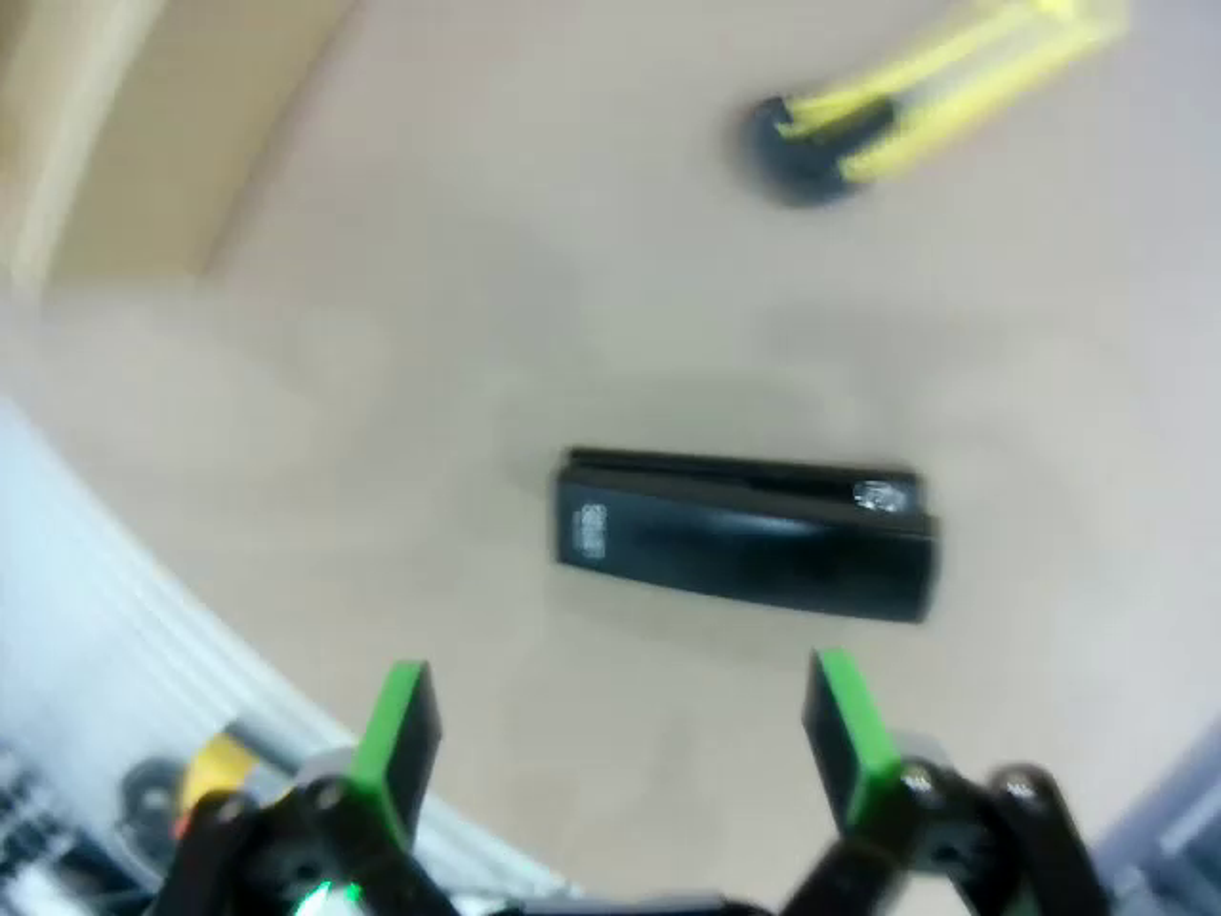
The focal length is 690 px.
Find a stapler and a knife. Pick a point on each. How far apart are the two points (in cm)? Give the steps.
Stapler: at (745, 537), depth ~ 18.8 cm
Knife: at (914, 100), depth ~ 18.2 cm
Gap in the image plane ~ 14.8 cm
Depth gap = 18.8 - 18.2 = 0.6 cm
Straight-line distance = sqrt(gap in the image plane**2 + depth gap**2) = sqrt(14.8**2 + 0.6**2) = 14.8 cm
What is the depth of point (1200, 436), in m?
0.20
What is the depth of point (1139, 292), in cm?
18.8
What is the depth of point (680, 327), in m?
0.22
